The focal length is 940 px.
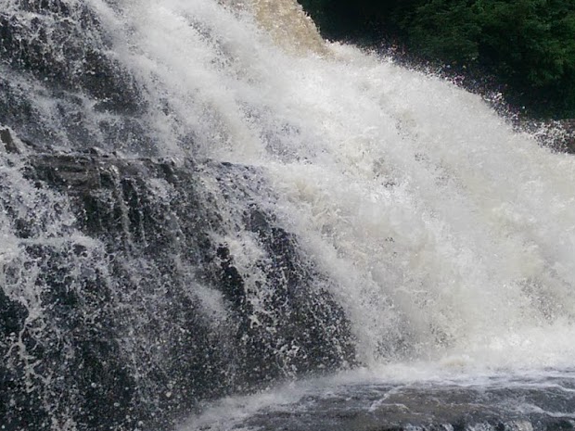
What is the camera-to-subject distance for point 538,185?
32.8 ft

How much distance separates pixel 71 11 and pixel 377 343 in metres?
4.49

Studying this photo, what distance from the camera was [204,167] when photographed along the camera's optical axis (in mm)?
6710

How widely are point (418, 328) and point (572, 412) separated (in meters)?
2.08

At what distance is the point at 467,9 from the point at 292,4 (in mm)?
3025

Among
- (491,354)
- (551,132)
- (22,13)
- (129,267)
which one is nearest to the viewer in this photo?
(129,267)

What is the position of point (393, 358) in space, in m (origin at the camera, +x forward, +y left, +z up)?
(7.02, -0.79, -1.06)

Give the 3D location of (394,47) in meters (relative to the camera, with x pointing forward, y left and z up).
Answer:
(14.46, -1.65, 2.59)

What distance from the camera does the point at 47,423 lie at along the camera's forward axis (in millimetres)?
5149

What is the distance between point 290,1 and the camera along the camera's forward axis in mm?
12144

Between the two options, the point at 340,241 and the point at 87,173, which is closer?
the point at 87,173

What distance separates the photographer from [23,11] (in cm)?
861

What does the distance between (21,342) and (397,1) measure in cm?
1137

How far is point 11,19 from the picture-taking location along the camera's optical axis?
27.2 feet

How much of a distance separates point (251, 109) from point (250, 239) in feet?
9.12

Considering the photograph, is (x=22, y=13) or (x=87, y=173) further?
(x=22, y=13)

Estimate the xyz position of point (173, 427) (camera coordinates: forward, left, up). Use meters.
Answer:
(5.61, 0.68, -1.26)

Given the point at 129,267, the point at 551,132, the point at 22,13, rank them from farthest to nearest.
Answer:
the point at 551,132 > the point at 22,13 > the point at 129,267

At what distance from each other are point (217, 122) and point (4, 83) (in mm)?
2023

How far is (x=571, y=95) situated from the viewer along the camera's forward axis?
13.6m

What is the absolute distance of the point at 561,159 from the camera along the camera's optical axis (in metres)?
11.0

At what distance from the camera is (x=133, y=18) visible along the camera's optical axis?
381 inches
